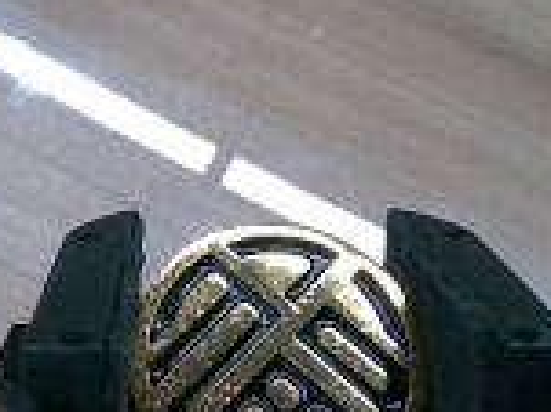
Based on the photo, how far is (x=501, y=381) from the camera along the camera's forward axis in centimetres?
7.4

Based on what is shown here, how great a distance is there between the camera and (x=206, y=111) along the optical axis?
6.68 inches

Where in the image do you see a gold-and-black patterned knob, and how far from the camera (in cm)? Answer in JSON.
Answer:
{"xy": [279, 373], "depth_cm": 8.7}

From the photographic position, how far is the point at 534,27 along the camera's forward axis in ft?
0.631

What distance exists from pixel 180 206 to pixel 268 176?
0.063ft

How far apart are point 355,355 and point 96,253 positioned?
31mm

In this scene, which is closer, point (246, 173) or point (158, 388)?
point (158, 388)

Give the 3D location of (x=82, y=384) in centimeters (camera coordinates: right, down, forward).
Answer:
(-1.8, 1.6, 7.1)

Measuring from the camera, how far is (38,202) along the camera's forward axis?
0.504 ft

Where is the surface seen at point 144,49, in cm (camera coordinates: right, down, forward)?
(-3.0, -3.5, 17.7)

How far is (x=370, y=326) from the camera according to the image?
0.090 meters

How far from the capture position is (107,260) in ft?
0.289

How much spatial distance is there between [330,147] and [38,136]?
0.061 meters

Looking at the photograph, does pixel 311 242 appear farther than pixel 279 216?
No

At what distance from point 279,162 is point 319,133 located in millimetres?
12

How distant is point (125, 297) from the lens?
84mm

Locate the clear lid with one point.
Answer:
(516,38)

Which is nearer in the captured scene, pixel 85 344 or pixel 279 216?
pixel 85 344

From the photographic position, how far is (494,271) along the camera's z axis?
3.42 inches
